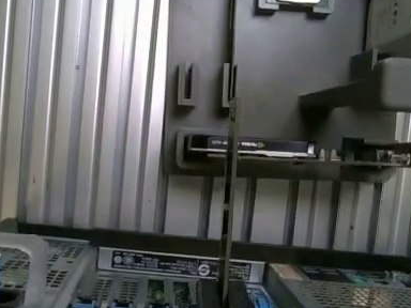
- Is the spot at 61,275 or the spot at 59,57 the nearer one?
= spot at 61,275
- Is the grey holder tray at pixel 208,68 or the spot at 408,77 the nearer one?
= spot at 408,77
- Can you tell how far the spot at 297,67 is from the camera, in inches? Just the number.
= 14.7
